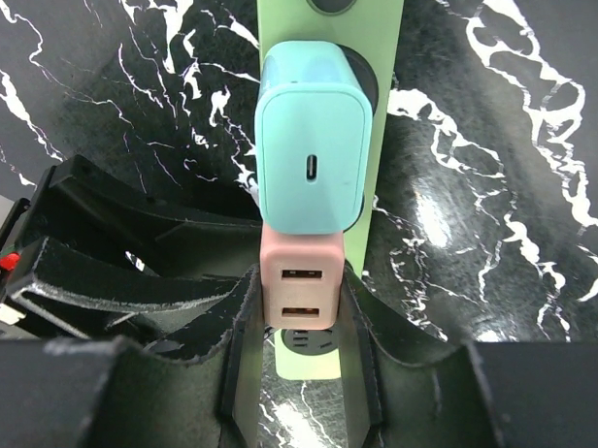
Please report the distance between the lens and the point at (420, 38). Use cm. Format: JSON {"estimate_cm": 18.9}
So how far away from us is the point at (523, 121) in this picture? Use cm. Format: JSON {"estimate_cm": 19.4}
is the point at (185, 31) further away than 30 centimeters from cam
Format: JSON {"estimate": false}
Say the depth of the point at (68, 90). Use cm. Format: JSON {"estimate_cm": 23.4}
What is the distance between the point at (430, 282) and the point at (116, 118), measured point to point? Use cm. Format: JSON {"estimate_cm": 22.0}
